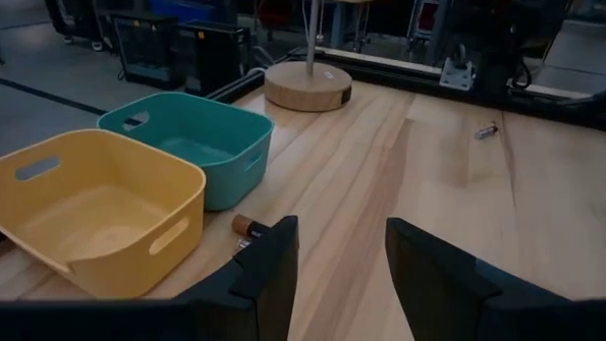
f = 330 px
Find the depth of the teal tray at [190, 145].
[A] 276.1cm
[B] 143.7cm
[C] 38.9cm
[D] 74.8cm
C
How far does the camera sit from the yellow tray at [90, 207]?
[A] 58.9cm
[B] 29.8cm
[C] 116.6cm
B
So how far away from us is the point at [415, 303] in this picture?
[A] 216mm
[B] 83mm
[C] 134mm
B
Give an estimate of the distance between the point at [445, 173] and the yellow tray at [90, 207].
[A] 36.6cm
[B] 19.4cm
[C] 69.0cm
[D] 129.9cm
A
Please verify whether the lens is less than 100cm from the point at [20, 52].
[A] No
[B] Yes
A
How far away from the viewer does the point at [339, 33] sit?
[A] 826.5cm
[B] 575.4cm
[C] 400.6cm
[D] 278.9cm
D
